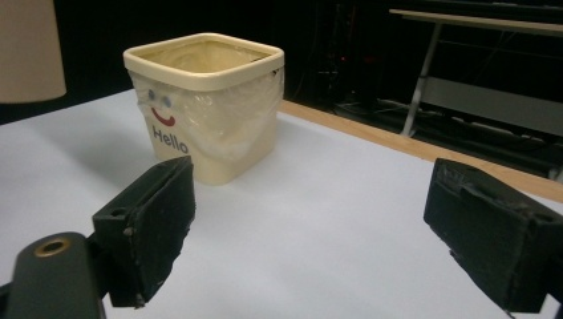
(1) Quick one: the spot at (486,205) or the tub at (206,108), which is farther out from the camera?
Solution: Of the pair the tub at (206,108) and the spot at (486,205), the one farther out is the tub at (206,108).
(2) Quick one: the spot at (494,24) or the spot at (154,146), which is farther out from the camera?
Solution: Of the pair the spot at (154,146) and the spot at (494,24), the one farther out is the spot at (494,24).
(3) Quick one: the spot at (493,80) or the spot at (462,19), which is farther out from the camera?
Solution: Of the pair the spot at (462,19) and the spot at (493,80), the one farther out is the spot at (493,80).
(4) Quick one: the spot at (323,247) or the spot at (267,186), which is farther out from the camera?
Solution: Of the pair the spot at (267,186) and the spot at (323,247), the one farther out is the spot at (267,186).
